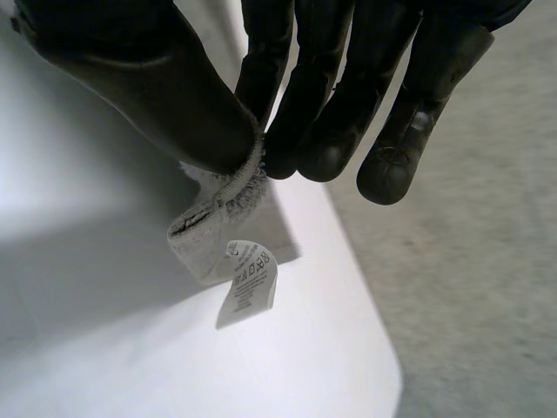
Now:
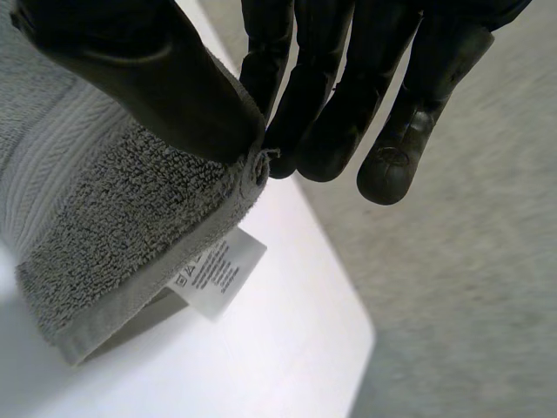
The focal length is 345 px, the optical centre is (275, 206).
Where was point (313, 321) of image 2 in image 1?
[341, 364]
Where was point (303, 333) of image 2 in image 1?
[330, 378]
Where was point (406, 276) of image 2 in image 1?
[445, 319]
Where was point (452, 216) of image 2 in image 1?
[508, 259]
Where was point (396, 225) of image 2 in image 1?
[440, 261]
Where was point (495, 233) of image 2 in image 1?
out of view
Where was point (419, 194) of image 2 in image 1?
[471, 230]
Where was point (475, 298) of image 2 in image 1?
[526, 354]
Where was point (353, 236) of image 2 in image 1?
[389, 267]
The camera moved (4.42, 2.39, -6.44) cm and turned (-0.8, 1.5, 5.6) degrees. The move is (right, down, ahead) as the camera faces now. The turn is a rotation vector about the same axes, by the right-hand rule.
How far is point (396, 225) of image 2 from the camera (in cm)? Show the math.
Same point in image 1: (440, 261)
Lens distortion: small
With the camera's turn undone = (440, 261) rotated by (0.8, -1.5, -5.6) degrees = (433, 240)
Disparity in x = 433 - 396 = 37 px
Pixels from centre = 433 - 275 = 158 px
Depth = (focal length × move right - pixels from centre × move ahead) / disparity = (345 × 4.42 - 158 × (-6.44)) / 37 = (1524.9 - (-1017.52)) / 37 = 2542.42 / 37 = 68.7 cm
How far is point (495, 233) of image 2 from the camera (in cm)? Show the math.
Same point in image 1: out of view, so can't triangulate
Depth by eye ≈ 59.7 cm
